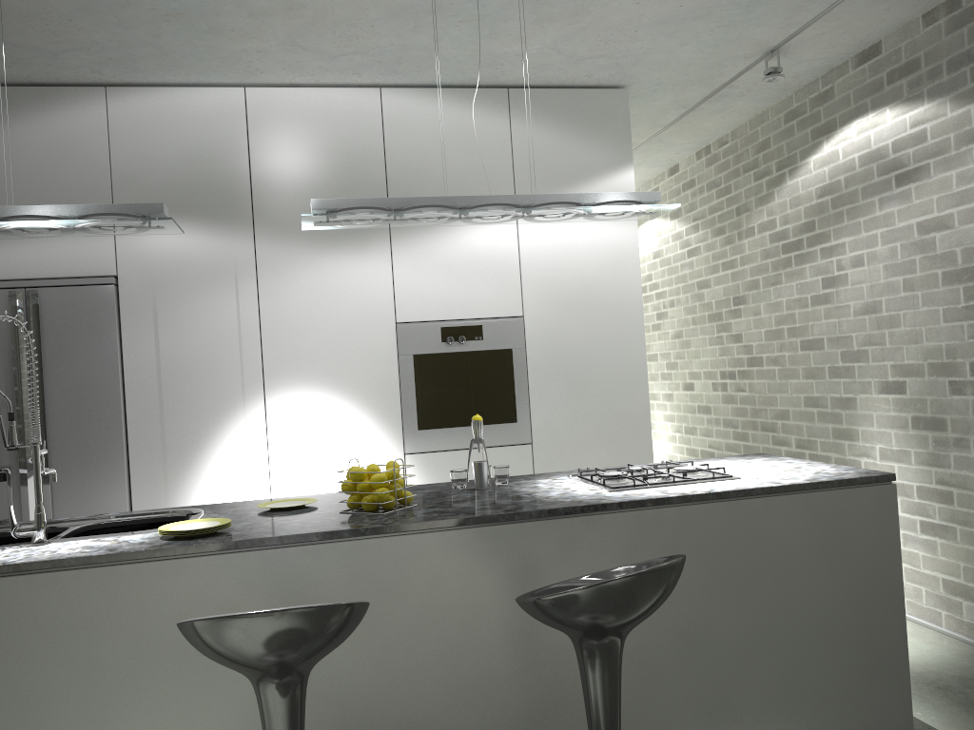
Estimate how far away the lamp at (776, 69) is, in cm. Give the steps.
Opposite edges: (773, 51), (773, 82)
True size ≈ 16.4 cm
Apparent size = 82 - 51 = 31 px
Focal length ≈ 840 px
Depth = focal length · true size / apparent size = 840 · 16.4 / 31 = 444.4 cm
